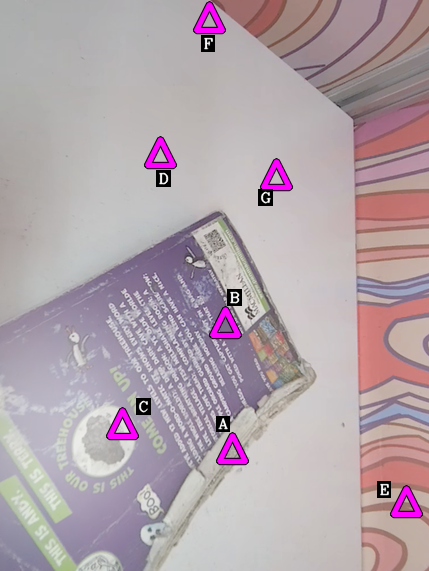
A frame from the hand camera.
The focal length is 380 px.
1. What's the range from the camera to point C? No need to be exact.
17cm.
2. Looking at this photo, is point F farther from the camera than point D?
Yes.
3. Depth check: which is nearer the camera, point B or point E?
Point B.
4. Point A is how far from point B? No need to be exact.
7cm.
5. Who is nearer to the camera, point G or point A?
Point A.
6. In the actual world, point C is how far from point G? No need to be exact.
24cm.
